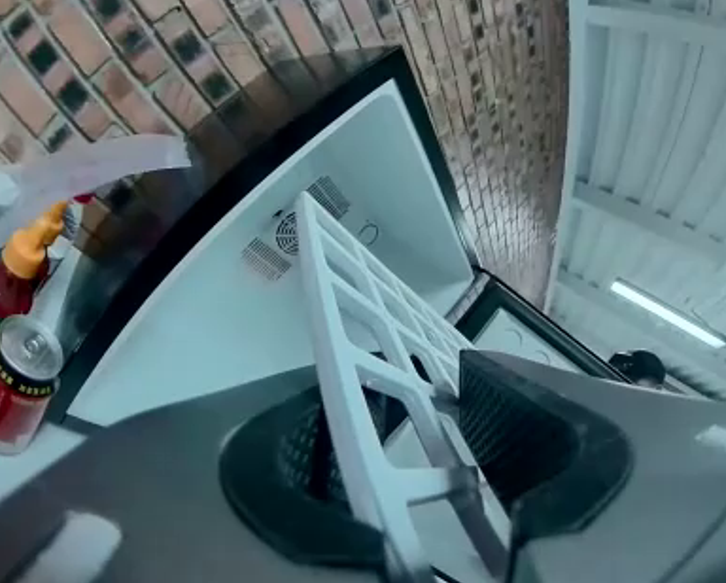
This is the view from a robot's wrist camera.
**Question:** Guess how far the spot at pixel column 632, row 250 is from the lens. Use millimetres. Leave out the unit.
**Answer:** 1988

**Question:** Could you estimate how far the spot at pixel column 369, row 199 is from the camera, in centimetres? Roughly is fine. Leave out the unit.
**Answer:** 52

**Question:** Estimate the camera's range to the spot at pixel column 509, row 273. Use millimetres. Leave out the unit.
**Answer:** 1759

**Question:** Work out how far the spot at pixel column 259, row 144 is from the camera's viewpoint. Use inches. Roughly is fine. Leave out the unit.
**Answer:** 7

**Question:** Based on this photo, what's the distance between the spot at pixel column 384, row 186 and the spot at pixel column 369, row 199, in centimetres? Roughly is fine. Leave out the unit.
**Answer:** 12

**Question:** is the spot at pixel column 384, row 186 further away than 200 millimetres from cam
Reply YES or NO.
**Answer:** YES

